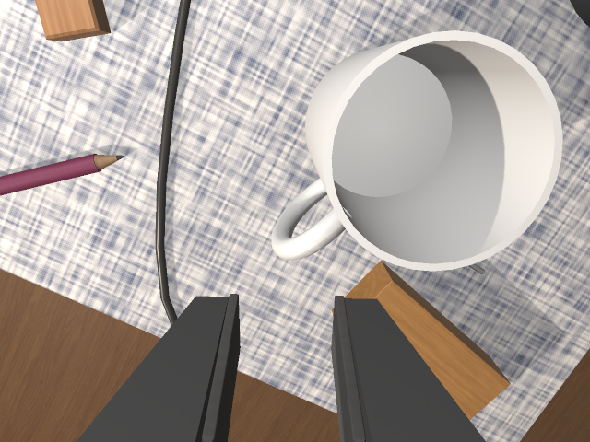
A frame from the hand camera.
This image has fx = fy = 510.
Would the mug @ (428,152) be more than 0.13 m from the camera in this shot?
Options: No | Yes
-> Yes
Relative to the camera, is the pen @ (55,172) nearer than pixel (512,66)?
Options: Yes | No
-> No
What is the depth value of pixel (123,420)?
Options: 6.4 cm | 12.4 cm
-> 6.4 cm
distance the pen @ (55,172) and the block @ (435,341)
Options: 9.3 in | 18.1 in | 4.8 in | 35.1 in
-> 9.3 in
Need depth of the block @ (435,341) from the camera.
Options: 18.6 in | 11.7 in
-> 11.7 in
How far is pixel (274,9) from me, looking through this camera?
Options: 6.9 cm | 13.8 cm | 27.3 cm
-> 27.3 cm
